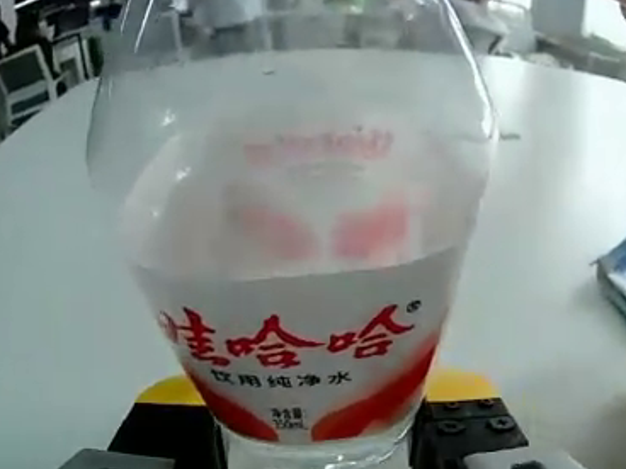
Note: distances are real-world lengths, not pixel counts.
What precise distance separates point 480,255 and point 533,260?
1.49 inches

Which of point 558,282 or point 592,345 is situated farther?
point 558,282

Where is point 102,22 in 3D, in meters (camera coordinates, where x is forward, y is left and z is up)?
(2.434, 1.897, 1.896)

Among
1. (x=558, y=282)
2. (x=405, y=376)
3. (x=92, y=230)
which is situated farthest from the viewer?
(x=92, y=230)

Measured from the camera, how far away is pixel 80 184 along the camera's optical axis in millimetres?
288

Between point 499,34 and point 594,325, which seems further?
point 499,34

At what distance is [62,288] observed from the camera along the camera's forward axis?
18.3 centimetres

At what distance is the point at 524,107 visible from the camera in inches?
18.30

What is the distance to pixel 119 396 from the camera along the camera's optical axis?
0.435 feet

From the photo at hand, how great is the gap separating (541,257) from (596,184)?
0.561ft

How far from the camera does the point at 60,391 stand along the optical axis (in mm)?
129

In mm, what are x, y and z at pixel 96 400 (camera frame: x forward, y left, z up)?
(129, 97, -76)

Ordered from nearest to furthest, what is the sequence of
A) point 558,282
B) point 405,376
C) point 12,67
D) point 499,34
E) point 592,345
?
point 405,376 → point 592,345 → point 558,282 → point 499,34 → point 12,67

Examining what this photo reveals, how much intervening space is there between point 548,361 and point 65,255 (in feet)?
0.977

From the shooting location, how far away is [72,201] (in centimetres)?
26.4

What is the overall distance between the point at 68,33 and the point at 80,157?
3.364 metres

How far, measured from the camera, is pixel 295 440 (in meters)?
0.075

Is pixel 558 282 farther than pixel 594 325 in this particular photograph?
Yes

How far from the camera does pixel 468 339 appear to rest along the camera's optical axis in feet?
0.520

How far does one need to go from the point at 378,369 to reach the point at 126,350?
0.141 m

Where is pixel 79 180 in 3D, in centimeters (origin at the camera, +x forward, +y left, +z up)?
(29.2, 22.5, 5.0)

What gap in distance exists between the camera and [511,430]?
0.069 meters

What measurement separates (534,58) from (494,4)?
16.56 inches
